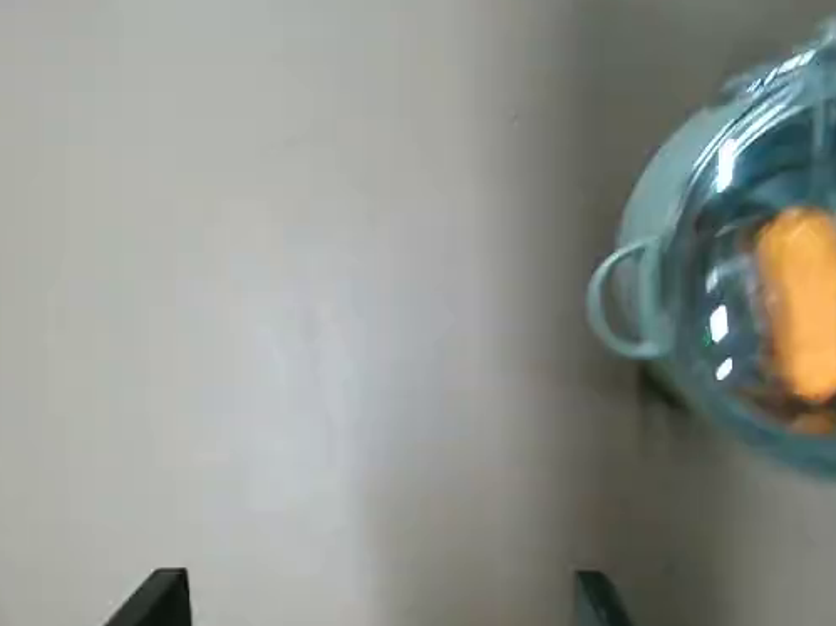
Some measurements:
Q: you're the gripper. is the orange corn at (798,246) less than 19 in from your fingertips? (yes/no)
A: yes
